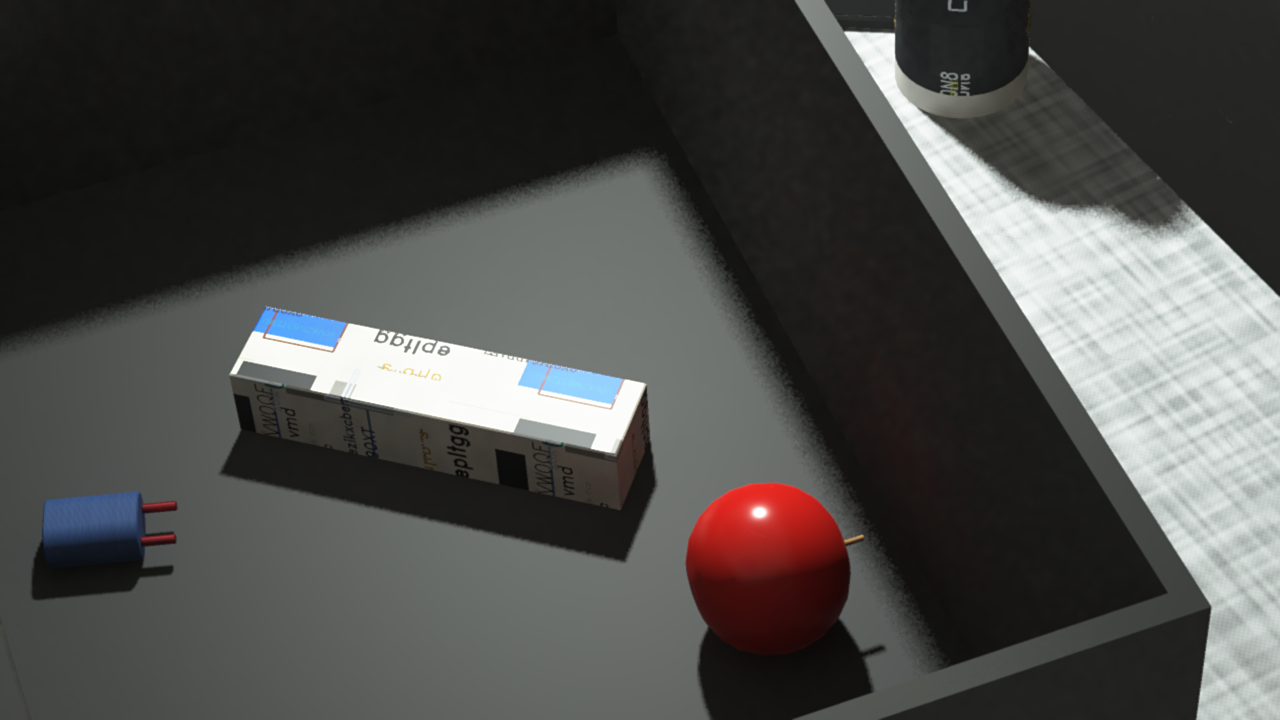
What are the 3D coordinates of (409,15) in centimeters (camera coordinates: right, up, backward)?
(-11.3, 16.9, -157.0)

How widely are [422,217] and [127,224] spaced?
14.4cm

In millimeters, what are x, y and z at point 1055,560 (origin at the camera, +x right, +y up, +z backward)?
(156, -75, -1202)

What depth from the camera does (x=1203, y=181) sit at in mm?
1756

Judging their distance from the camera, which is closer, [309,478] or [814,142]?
[814,142]

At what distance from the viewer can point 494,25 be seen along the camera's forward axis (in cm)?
159.4

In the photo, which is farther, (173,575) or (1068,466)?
(173,575)

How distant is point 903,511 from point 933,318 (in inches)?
5.82

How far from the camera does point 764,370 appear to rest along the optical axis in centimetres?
146.8

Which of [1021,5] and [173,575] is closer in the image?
[173,575]

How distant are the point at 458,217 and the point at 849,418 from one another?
0.782ft

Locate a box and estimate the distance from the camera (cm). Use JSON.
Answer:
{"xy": [442, 407], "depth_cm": 141.0}

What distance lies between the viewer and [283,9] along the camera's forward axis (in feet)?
5.048

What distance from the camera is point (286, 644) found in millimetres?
1373

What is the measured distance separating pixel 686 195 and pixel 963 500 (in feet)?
1.012

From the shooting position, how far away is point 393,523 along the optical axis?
141.6 cm

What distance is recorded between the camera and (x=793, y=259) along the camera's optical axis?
143.3cm

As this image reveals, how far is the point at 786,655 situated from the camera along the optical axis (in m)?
1.357
